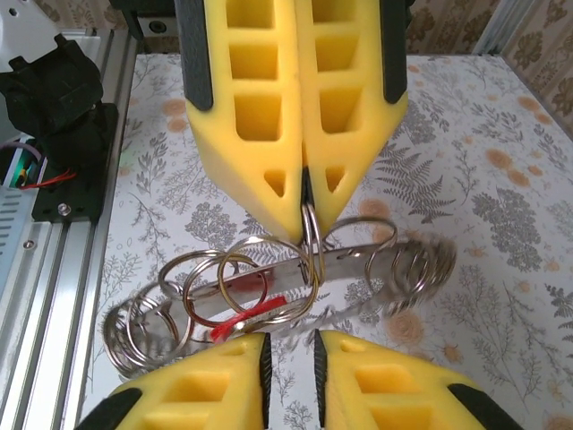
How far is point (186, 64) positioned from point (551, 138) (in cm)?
67.7

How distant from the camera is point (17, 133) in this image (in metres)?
0.467

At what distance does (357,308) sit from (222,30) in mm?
340

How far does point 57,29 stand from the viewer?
0.333 meters

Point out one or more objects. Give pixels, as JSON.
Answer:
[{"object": "keyring", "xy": [308, 234]}]

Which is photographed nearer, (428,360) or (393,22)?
(393,22)

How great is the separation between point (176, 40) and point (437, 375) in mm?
730

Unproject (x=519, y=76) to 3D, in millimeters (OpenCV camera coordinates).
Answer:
(453, -271, 679)

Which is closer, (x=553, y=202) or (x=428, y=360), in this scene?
(x=428, y=360)

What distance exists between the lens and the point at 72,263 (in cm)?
37.1

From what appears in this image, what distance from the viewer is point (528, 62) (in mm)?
692

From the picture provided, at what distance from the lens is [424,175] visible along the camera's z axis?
0.493 meters

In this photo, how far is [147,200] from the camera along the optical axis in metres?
0.425

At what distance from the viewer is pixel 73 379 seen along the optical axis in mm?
310

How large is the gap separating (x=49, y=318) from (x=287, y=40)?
0.376 metres

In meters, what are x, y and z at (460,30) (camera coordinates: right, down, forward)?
(0.365, -0.393, 0.736)

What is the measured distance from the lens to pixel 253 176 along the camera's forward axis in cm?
7.9
